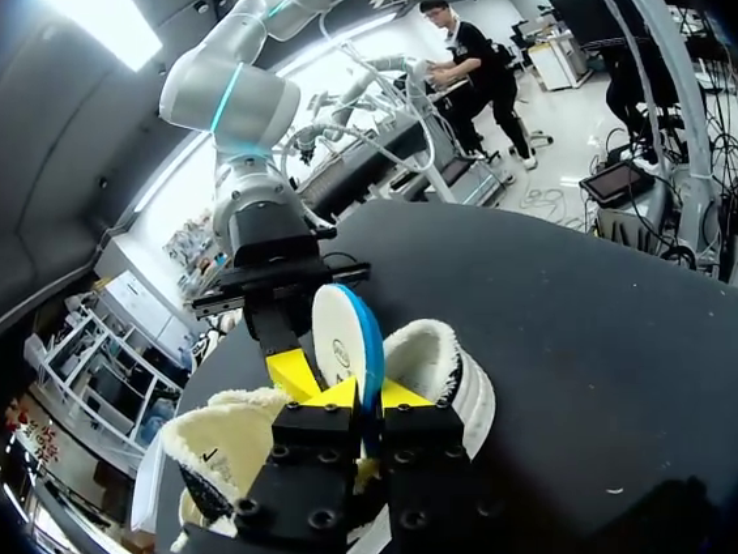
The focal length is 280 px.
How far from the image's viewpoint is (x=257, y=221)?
204mm

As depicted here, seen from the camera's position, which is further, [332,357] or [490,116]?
[490,116]

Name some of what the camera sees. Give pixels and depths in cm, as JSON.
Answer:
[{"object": "shoe", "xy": [439, 357], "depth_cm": 12.0}]

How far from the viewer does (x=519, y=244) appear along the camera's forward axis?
8.04 inches

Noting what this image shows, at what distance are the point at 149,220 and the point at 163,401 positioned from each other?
9.847 feet

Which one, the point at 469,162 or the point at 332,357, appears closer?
the point at 332,357

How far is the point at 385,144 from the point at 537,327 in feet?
3.974

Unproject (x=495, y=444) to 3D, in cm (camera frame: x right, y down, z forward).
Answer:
(6.5, 8.7, 11.2)

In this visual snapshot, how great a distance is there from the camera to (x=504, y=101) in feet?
4.909

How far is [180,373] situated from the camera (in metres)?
2.971

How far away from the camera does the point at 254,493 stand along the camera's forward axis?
4.8 centimetres

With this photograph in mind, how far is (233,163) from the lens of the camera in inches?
10.70

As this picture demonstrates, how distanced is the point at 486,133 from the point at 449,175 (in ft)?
5.697

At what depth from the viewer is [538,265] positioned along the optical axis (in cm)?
17.5

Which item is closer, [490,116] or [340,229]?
[340,229]

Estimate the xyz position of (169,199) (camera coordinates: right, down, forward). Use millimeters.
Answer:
(-3338, -1309, 3604)

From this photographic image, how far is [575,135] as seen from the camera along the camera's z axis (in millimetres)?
1539

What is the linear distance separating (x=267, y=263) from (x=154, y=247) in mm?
5059
